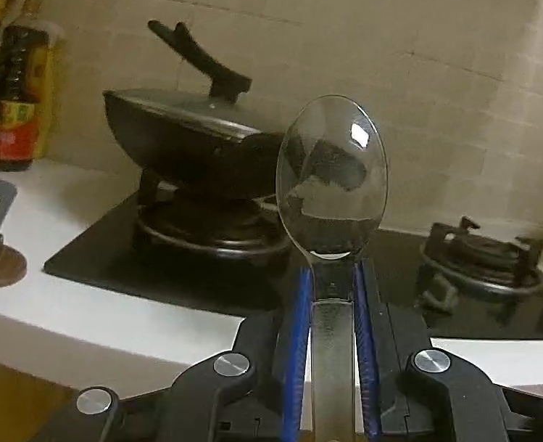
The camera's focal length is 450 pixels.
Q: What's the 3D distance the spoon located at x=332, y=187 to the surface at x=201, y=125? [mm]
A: 353
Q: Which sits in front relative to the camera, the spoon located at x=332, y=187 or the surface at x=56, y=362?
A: spoon located at x=332, y=187
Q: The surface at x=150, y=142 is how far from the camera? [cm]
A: 49.7
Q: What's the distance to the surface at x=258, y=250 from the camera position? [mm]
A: 562
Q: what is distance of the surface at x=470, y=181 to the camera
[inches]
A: 35.7
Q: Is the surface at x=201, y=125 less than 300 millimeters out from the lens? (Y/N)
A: N
